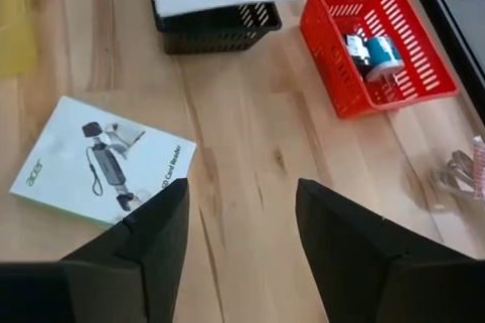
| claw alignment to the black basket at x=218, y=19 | Left by 0.010 m, up by 0.053 m |
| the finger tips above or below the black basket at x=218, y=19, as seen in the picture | Below |
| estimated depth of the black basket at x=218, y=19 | 0.342 m |
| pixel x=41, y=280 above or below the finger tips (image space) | Below |
